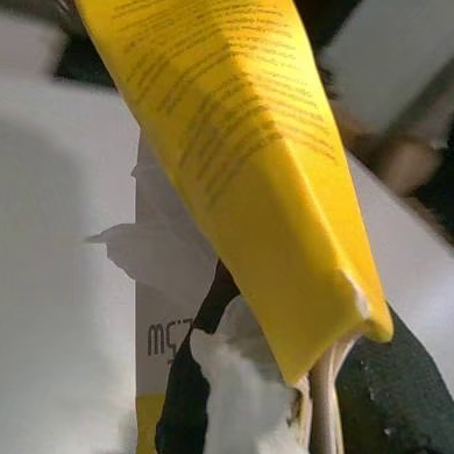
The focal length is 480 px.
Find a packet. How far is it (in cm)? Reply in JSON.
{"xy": [218, 132], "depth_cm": 6.7}
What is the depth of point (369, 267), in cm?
6.3
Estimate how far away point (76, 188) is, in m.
0.378
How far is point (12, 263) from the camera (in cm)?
29.1
